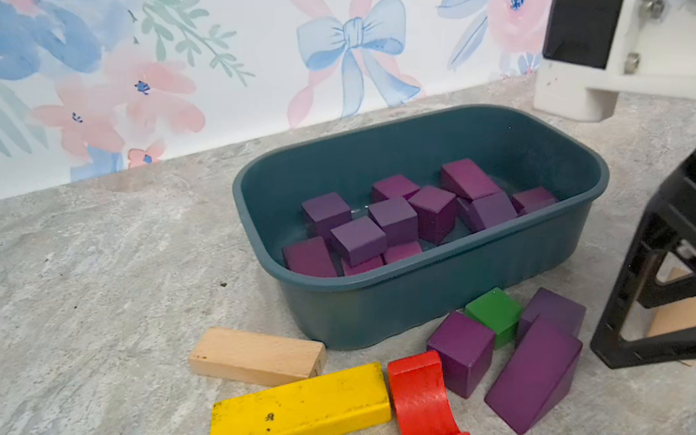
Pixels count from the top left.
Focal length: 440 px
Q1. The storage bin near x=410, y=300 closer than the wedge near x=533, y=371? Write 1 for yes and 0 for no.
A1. 0

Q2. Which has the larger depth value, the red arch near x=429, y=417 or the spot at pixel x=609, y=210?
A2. the spot at pixel x=609, y=210

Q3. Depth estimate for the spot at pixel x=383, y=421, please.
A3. 22.2 centimeters

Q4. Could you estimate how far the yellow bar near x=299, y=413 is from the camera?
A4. 22.3 centimeters

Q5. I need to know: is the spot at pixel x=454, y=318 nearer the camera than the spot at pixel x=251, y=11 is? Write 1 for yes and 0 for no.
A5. 1

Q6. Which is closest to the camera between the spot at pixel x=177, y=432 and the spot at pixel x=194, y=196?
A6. the spot at pixel x=177, y=432

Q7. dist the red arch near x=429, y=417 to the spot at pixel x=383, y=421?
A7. 2.6 centimeters

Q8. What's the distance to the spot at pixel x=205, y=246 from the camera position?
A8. 37.8 centimeters

